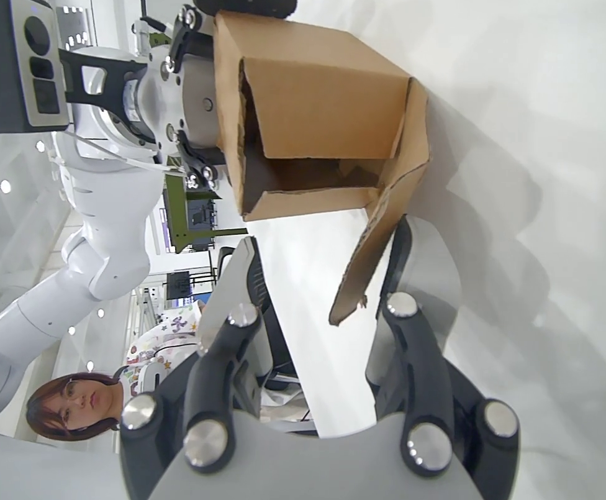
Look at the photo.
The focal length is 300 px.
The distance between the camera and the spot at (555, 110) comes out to 7.4 centimetres.
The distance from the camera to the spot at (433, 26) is 11.2 centimetres.
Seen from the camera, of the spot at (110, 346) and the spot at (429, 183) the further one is the spot at (110, 346).
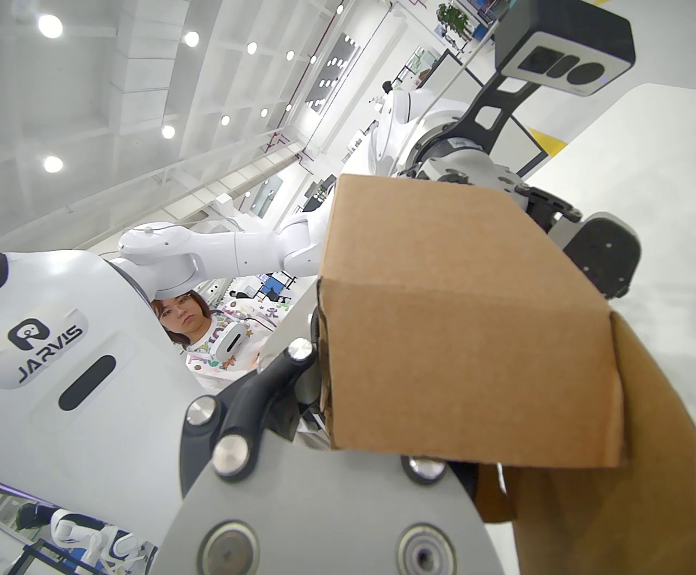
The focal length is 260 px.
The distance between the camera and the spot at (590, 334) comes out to 6.1 centimetres.
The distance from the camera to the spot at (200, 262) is 48.7 centimetres.
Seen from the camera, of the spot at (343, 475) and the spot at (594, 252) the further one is the spot at (594, 252).
